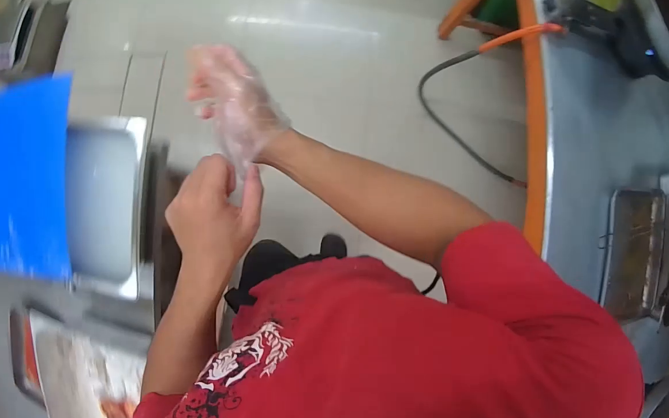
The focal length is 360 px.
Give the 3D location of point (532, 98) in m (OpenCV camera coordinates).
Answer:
(0.509, -0.268, 0.779)

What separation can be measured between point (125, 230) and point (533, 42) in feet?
3.345

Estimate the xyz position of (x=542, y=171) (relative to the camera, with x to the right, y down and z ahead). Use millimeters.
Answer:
(495, -75, 745)

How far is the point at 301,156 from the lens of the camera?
1.240ft

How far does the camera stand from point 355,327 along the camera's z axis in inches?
11.77

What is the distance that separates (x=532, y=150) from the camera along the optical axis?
78.6 cm

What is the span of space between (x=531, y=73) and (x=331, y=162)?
2.316 ft

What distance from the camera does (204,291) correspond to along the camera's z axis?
34.2 centimetres

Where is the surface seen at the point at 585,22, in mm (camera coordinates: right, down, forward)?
(677, -470, 679)

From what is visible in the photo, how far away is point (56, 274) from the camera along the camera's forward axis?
0.613 meters

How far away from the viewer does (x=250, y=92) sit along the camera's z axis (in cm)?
34.3

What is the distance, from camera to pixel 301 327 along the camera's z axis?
0.328 m

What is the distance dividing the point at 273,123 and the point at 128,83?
1448 mm

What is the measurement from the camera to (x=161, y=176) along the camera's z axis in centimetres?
67.6

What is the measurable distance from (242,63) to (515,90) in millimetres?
1768

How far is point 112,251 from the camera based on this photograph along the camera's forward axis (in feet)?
1.880

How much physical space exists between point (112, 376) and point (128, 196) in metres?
0.399
